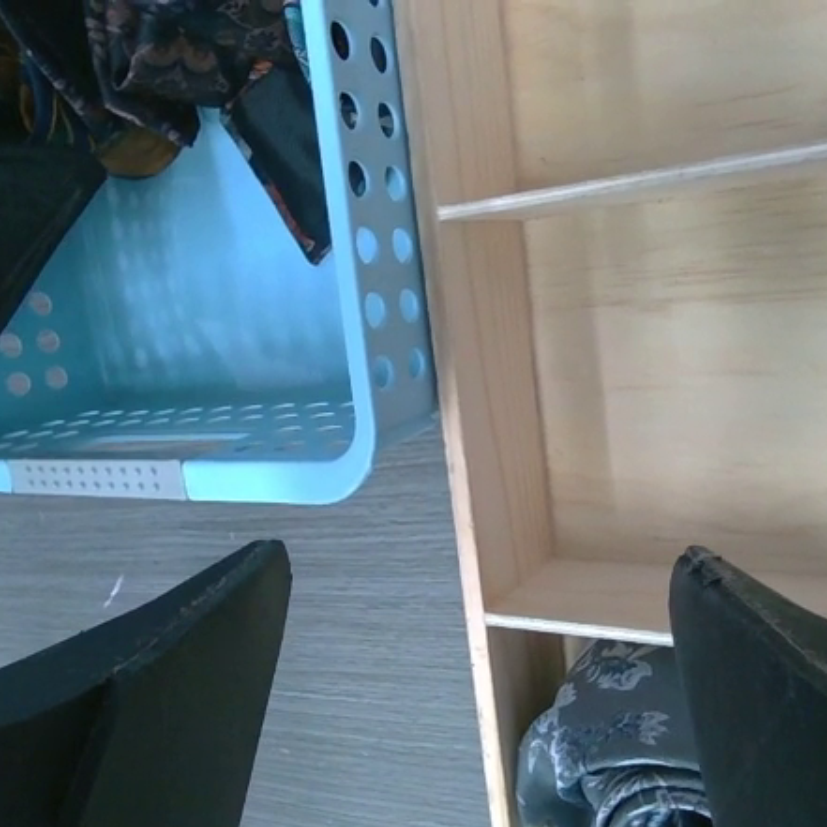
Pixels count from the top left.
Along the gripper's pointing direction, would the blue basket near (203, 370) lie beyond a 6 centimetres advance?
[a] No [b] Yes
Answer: b
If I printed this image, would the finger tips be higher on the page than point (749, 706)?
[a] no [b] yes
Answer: b
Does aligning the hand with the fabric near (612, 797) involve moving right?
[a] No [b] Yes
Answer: b
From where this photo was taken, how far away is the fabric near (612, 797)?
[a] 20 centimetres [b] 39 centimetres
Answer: a
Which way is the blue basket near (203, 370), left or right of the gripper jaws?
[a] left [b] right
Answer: a
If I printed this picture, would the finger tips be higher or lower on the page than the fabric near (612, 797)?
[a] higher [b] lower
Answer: a
